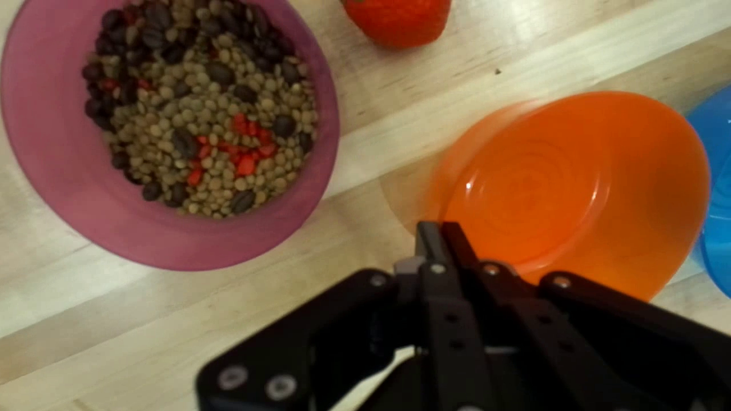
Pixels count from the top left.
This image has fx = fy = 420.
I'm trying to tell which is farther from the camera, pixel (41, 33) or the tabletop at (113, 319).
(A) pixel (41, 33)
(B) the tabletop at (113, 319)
B
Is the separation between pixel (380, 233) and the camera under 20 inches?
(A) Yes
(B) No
A
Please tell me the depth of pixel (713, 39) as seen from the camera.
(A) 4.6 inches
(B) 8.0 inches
B
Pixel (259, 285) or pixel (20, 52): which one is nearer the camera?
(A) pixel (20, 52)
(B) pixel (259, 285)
A
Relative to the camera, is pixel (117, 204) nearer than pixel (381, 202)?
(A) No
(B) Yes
B
